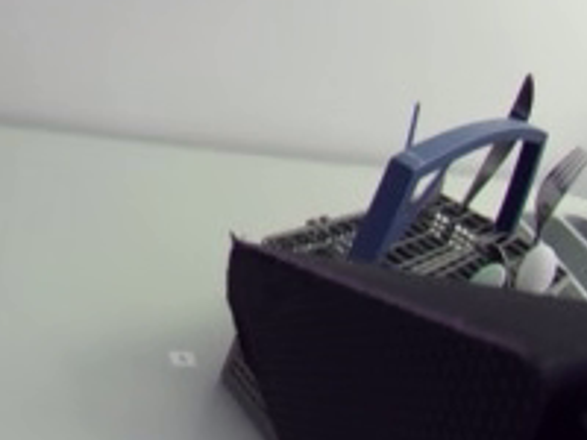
Give me the depth of the basket @ (x=441, y=221). In centimeters, please. Round it. Answer in a sentence.
Answer:
From the lens, the basket @ (x=441, y=221) is about 50cm away.
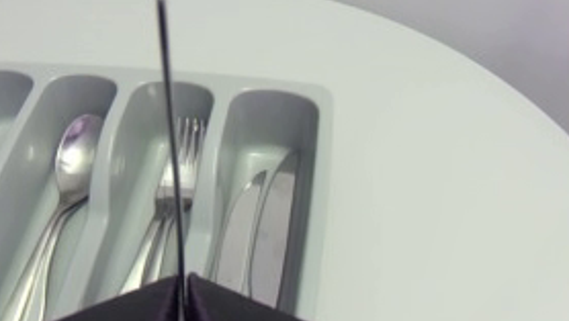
Give me the depth of the spoon @ (x=72, y=154). In centimeters, please. Round it. Answer in a sentence.
Answer:
From the lens, the spoon @ (x=72, y=154) is about 29cm away.
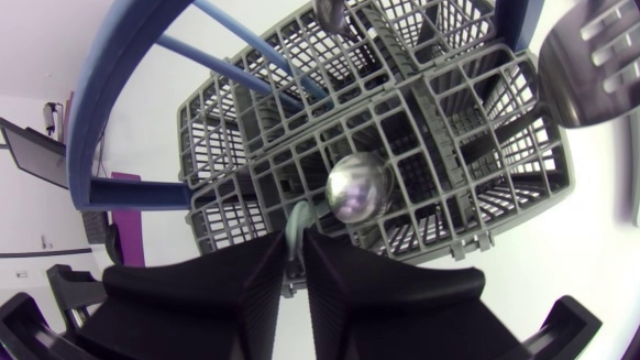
Give me the depth of the spot at (x=493, y=39). In centimeters, please. Round it. Answer in a sentence.
Answer:
From the lens, the spot at (x=493, y=39) is about 8cm away.
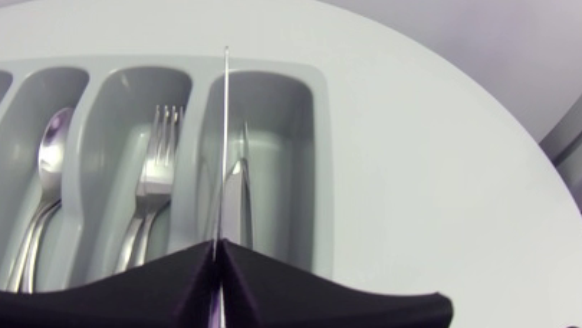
Give me the depth of the spot at (x=0, y=74). In centimeters, please. Round it. Answer in a sentence.
Answer:
From the lens, the spot at (x=0, y=74) is about 16cm away.
